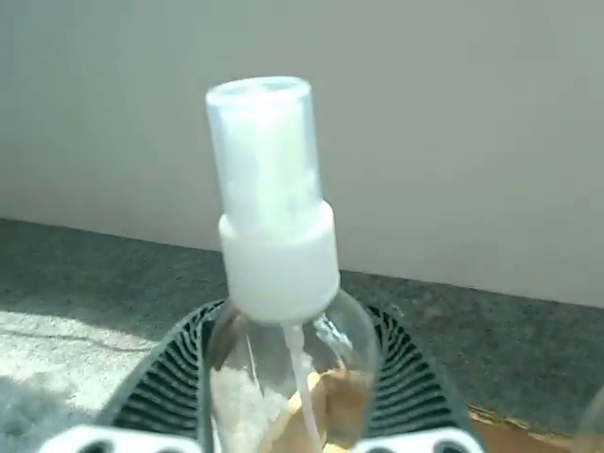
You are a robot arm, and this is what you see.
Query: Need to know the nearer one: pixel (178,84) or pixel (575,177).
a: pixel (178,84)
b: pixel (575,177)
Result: b
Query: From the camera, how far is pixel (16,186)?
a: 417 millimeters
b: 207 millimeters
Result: a
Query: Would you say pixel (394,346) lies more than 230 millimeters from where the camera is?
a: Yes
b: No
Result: b
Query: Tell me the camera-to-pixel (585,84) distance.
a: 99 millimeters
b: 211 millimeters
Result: b
